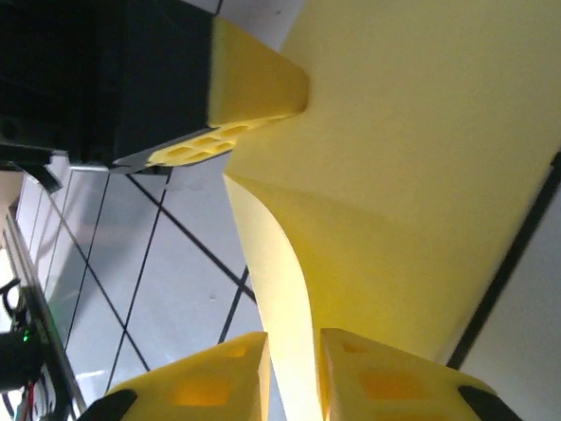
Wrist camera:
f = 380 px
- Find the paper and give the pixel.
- (x=427, y=160)
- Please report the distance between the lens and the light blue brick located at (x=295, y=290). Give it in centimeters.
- I can't see the light blue brick here.
